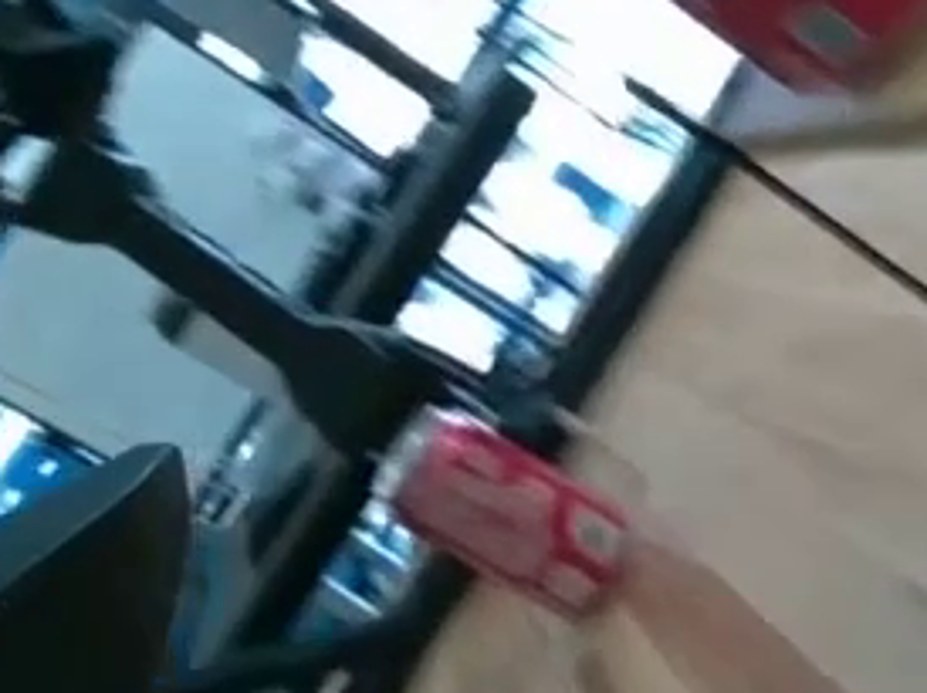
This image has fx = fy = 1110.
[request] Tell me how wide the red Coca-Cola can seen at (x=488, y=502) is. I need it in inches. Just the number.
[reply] 2.5
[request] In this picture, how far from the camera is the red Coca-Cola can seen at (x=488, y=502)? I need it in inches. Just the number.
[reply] 21.5
